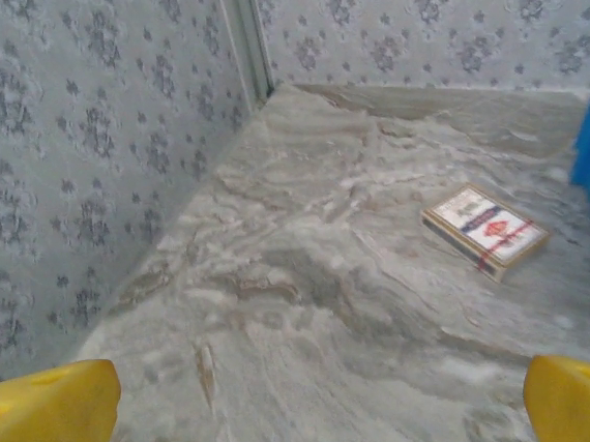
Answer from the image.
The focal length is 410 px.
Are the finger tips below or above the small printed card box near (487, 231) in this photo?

below

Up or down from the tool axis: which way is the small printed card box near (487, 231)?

down

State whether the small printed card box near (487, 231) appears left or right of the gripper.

right

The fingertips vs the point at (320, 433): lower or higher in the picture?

higher

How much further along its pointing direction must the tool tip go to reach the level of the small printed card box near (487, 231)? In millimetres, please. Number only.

233

